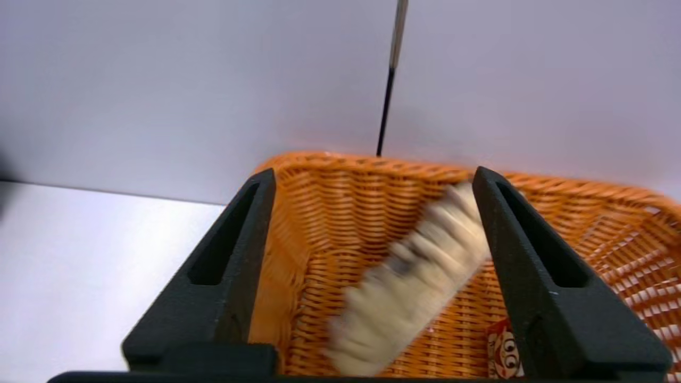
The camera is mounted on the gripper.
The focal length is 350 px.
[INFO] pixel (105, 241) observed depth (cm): 33.3
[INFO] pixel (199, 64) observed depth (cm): 24.1
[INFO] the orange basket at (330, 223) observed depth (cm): 32.4
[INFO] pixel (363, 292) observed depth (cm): 28.6
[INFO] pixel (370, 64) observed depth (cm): 22.7
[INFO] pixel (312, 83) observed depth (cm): 24.2
